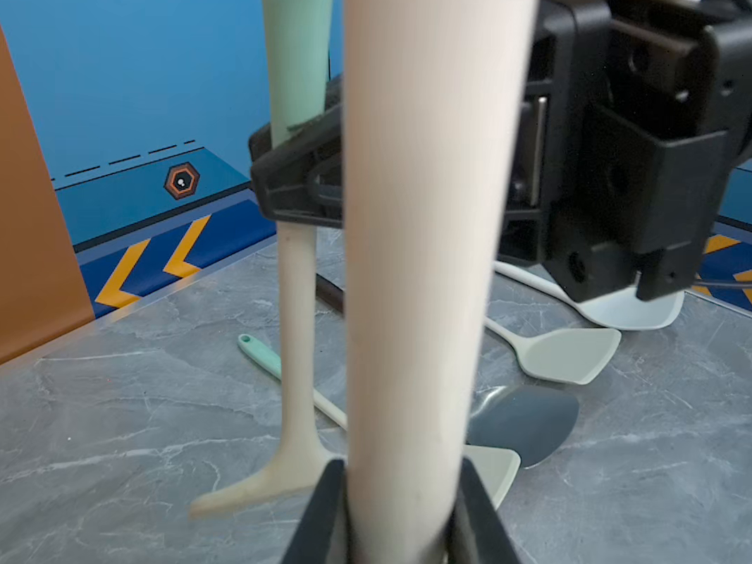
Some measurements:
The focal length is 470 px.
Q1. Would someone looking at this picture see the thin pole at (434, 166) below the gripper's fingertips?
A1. No.

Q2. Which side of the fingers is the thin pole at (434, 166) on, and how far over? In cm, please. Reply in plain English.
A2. That's 0.3 cm right.

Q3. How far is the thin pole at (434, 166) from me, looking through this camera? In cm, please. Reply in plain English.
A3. It's roughly 4.9 cm from the lens.

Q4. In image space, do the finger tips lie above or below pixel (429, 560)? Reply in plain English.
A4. In the image, the finger tips are above pixel (429, 560).

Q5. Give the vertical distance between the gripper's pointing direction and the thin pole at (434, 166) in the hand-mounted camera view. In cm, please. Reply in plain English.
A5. Move 7.0 cm up.

